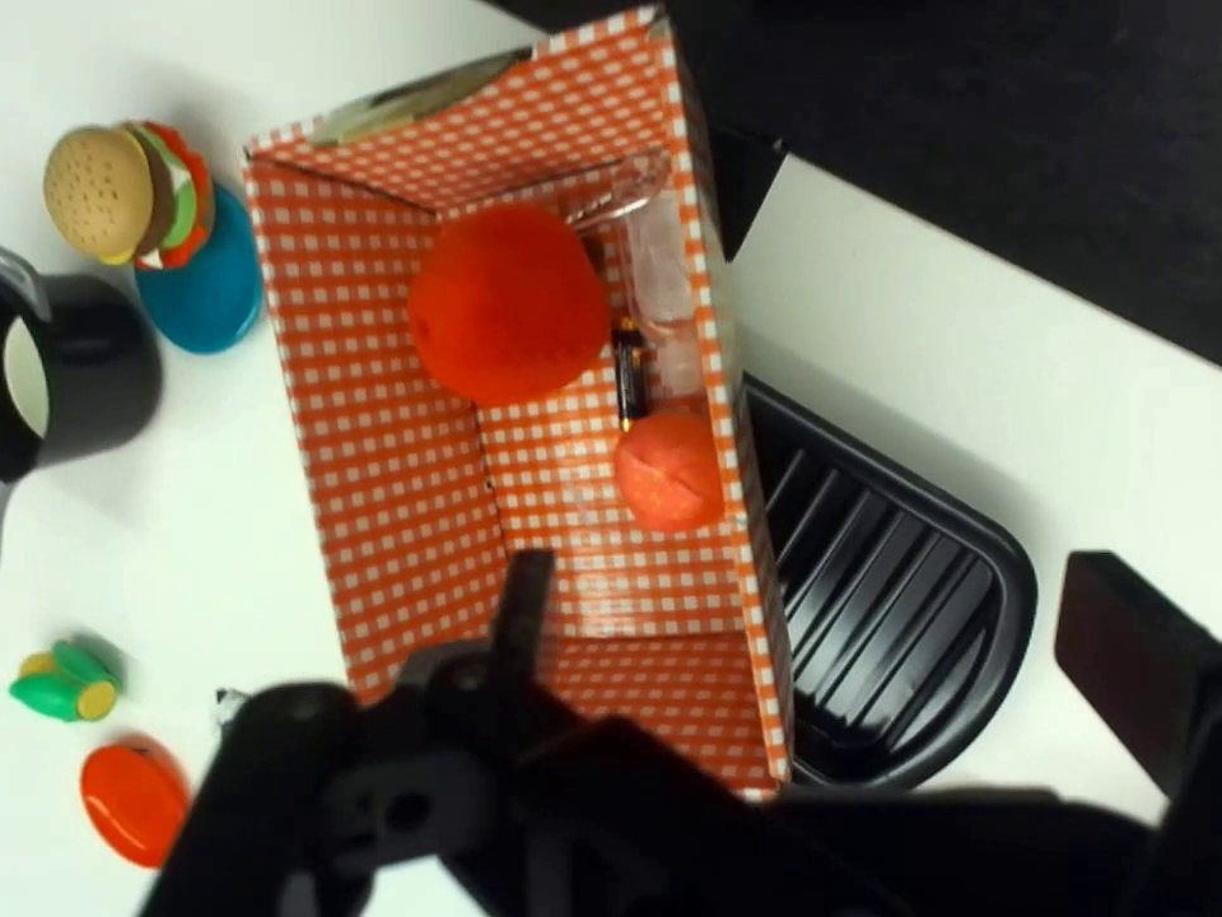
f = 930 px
Prompt: Give the 3D coordinates of the red round toy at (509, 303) relative to the camera origin, in meters, with the axis convention x right, y down, z forward.
Response: (-0.044, -0.061, 0.360)

